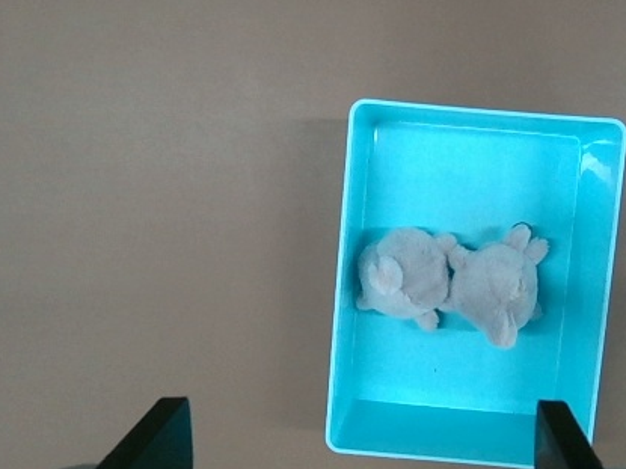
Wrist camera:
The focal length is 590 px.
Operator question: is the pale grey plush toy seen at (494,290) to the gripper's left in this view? no
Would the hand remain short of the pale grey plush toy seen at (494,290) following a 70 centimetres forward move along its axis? no
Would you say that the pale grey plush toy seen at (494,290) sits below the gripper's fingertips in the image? no
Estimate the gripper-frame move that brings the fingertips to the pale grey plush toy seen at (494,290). 9.8 centimetres to the right; 4.4 centimetres down; 38.1 centimetres forward
